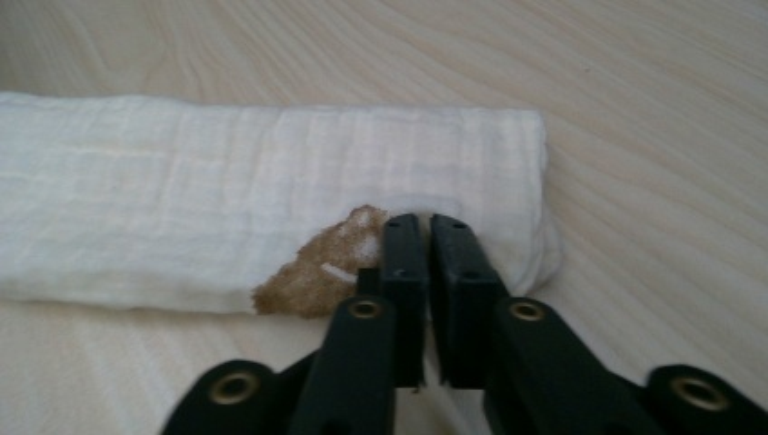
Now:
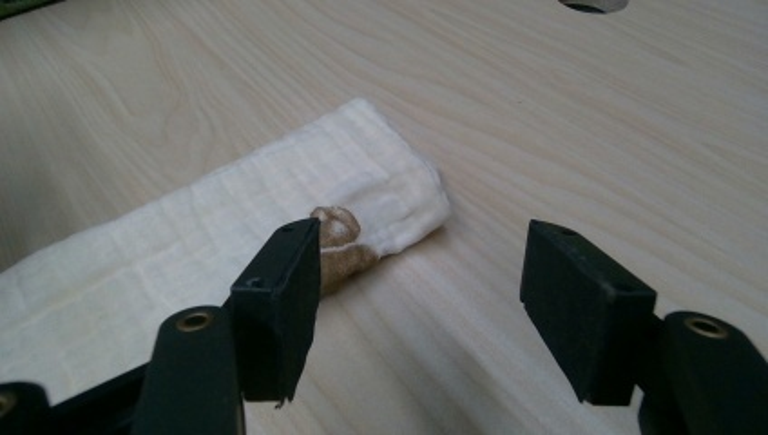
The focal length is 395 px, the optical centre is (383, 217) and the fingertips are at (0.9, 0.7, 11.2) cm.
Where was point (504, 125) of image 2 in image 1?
[566, 100]
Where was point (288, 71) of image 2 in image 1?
[298, 21]
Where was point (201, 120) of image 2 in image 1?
[189, 78]
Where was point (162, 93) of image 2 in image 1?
[145, 43]
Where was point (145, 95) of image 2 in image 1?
[126, 44]
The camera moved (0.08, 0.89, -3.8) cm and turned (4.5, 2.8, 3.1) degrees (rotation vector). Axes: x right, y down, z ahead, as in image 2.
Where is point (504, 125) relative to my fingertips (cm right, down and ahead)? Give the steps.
Match in image 1: (566, 100)
Lens distortion: small
With the camera's turn undone = (566, 100) rotated by (-4.5, -2.8, -3.1) degrees = (534, 126)
Shift in x = 534 - 504 = 30 px
Pixels from centre = 534 - 383 = 151 px
Depth = (focal length * move right - pixels from centre * move ahead) / shift = (395 * 0.08 - 151 * (-3.8)) / 30 = (31.6 - (-573.8)) / 30 = 605.4 / 30 = 20.2 cm
Right of the camera = (x - centre x) * depth / focal length = (504 - 383) * 20.2 / 395 = 6.2 cm
Down from the camera = (y - centre y) * depth / focal length = (125 - 217) * 20.2 / 395 = -4.7 cm
From the fingertips = (right, down, depth) - fingertips = (6.2, -4.7, 20.2) - (0.9, 0.7, 11.2) = (5.3, -5.4, 9.0) cm
Is that point where the fingertips would close? no
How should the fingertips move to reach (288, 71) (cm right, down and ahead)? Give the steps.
Match in image 1: (298, 21)
Lens distortion: small
With the camera's turn undone = (298, 21) rotated by (-4.5, -2.8, -3.1) degrees = (271, 61)
Shift in x = 271 - 288 = -17 px
Pixels from centre = 271 - 383 = -112 px
Depth = (focal length * move right - pixels from centre * move ahead) / shift = (395 * 0.08 - (-112) * (-3.8)) / (-17) = (31.6 - 425.6) / (-17) = -394 / (-17) = 23.2 cm
Right of the camera = (x - centre x) * depth / focal length = (288 - 383) * 23.2 / 395 = -5.6 cm
Down from the camera = (y - centre y) * depth / focal length = (71 - 217) * 23.2 / 395 = -8.6 cm
From the fingertips = (right, down, depth) - fingertips = (-5.6, -8.6, 23.2) - (0.9, 0.7, 11.2) = (-6.5, -9.3, 12.0) cm
Is that point where the fingertips would close? no
